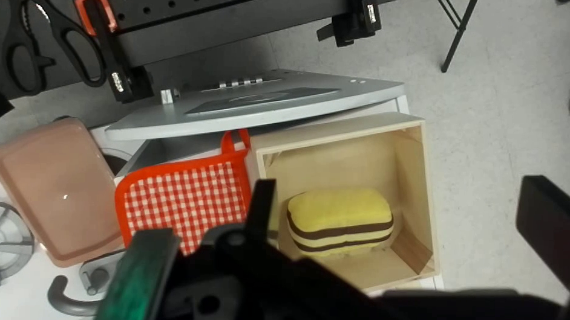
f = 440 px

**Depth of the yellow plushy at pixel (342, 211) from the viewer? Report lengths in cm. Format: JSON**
{"result_cm": 34.9}

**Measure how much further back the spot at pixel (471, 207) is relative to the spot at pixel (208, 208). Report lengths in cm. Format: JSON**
{"result_cm": 99.3}

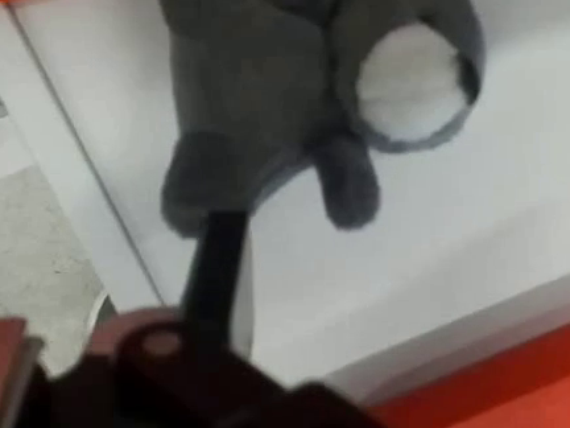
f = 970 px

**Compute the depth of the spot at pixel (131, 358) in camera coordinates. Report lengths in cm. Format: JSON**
{"result_cm": 11.2}

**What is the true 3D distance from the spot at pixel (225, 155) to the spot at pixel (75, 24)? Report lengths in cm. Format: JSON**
{"result_cm": 4.3}

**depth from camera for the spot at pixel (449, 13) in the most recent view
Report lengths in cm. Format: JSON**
{"result_cm": 16.2}

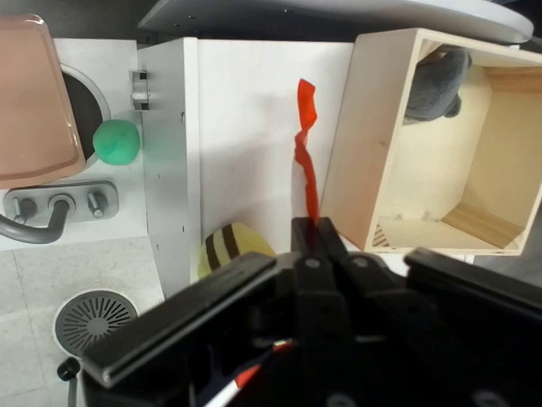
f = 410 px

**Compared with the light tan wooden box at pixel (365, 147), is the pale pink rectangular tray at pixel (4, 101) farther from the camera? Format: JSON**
{"result": true}

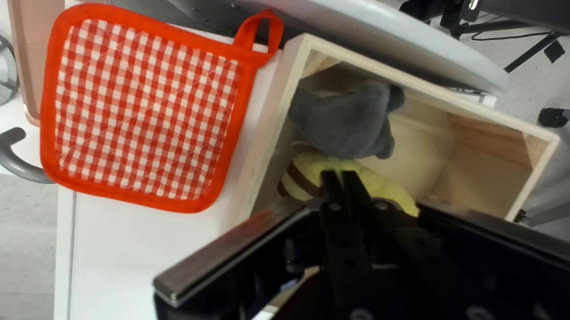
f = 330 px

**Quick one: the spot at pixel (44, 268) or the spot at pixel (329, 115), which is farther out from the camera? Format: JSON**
{"result": "spot at pixel (44, 268)"}

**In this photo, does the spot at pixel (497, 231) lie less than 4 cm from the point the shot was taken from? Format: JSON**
{"result": false}

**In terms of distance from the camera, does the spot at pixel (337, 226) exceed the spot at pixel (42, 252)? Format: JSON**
{"result": false}

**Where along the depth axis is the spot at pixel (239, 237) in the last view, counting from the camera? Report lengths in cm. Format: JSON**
{"result_cm": 10.2}

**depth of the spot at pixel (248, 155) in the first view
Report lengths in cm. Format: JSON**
{"result_cm": 37.5}

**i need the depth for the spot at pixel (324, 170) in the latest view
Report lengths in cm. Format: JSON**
{"result_cm": 16.7}

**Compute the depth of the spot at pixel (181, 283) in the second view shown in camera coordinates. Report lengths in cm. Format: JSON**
{"result_cm": 21.0}

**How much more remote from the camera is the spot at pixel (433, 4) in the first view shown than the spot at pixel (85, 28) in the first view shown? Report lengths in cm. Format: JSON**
{"result_cm": 75.1}

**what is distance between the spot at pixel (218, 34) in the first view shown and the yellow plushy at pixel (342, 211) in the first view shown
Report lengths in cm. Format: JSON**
{"result_cm": 24.6}

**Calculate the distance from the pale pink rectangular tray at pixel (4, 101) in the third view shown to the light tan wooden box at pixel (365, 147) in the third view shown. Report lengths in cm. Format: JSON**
{"result_cm": 50.5}

